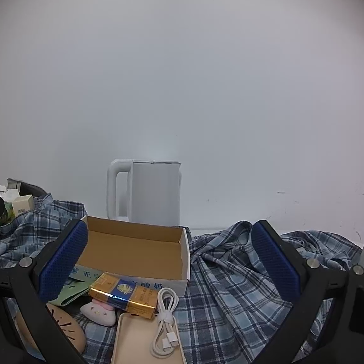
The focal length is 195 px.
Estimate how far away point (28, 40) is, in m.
0.579
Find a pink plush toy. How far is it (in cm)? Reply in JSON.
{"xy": [100, 309], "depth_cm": 18.2}
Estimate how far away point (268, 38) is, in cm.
53.5
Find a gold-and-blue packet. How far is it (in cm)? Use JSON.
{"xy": [126, 294], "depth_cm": 20.2}
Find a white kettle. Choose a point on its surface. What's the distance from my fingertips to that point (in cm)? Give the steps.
Where the fingertips would meet: at (169, 217), depth ≈ 12.9 cm
White kettle: at (148, 193), depth ≈ 46.3 cm
Forward = object depth - fingertip depth = 46.3 - 12.9 = 33.4 cm
Right of the fingertips ≈ -4.8 cm
Down from the fingertips ≈ 3.3 cm
Straight-line distance = sqrt(forward^2 + right^2 + down^2) = sqrt(33.4^2 + (-4.8)^2 + 3.3^2) = 33.9 cm
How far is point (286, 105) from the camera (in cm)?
54.8
